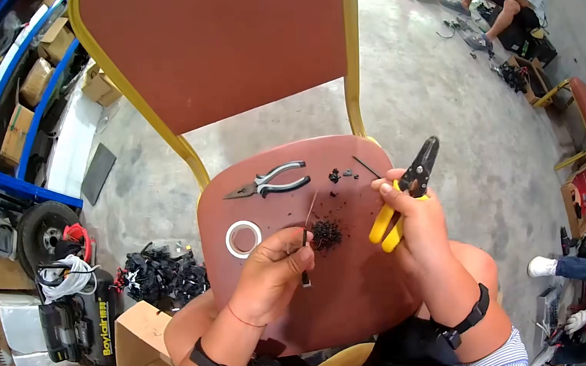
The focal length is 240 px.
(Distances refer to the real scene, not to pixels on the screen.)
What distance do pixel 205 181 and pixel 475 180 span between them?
3.354ft

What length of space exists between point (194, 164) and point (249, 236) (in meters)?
0.213

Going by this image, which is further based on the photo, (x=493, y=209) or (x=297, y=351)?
(x=493, y=209)

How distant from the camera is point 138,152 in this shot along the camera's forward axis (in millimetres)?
1047

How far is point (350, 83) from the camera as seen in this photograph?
411 mm

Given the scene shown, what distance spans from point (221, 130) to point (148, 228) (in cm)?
57.3

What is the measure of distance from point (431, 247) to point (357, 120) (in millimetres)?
329

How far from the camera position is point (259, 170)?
0.423 metres

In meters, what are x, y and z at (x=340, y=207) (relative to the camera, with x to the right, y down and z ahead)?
(0.082, 0.042, 0.401)

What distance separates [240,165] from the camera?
43.8 cm

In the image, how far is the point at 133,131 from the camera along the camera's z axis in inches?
42.87

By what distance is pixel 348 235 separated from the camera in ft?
1.250

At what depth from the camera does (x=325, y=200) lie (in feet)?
1.339

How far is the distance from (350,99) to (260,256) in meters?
0.345

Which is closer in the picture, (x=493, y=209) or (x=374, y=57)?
(x=493, y=209)

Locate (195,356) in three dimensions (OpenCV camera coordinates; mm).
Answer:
(-135, 232, 234)

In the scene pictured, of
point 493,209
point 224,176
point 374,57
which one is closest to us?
point 224,176

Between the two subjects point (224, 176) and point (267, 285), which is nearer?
point (267, 285)

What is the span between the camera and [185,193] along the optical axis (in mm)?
931

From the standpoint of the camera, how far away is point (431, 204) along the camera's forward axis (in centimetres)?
23.9

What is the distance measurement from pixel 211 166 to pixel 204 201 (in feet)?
1.727

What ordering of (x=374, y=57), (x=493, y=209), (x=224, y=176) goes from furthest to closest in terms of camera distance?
(x=374, y=57) → (x=493, y=209) → (x=224, y=176)

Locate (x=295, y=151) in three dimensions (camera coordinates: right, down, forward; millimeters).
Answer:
(4, -59, 431)
